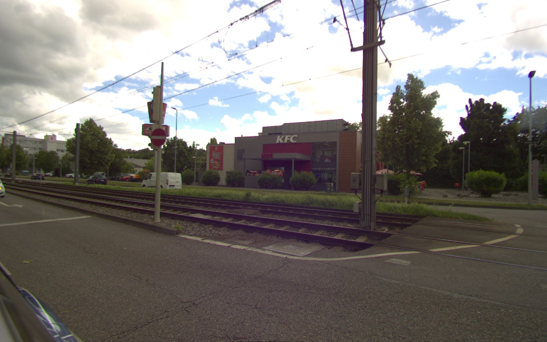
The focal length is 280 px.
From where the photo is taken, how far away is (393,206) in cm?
1146

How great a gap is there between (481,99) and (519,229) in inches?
1774

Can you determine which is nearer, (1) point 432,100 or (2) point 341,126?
(1) point 432,100

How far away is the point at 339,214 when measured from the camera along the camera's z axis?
10.1m

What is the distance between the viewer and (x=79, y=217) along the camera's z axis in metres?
9.58

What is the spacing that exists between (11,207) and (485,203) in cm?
2567

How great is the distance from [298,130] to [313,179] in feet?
40.9

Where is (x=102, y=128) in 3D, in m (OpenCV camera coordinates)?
(-33.26, -8.11, 56.59)

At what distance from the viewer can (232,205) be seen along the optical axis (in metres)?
13.5

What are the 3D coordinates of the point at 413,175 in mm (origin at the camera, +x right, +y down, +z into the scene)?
(11165, 377, 22000)

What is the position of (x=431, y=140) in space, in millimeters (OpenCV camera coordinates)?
(11878, -2114, 20864)

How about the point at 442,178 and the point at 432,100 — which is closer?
the point at 432,100

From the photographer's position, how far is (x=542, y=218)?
10329mm

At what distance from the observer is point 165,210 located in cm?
1067

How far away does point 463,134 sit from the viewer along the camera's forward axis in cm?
4240

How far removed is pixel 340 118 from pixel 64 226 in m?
36.0

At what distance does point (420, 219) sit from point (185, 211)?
8.69m

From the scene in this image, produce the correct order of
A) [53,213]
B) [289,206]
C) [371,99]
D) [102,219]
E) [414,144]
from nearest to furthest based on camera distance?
[371,99] → [102,219] → [53,213] → [289,206] → [414,144]

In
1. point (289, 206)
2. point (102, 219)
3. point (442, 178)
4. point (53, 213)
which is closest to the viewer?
point (102, 219)

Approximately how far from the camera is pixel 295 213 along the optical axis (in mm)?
11210

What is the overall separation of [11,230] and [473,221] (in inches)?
503

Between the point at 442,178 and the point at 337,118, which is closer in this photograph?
the point at 337,118

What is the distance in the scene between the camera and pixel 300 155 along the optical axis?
36228 mm
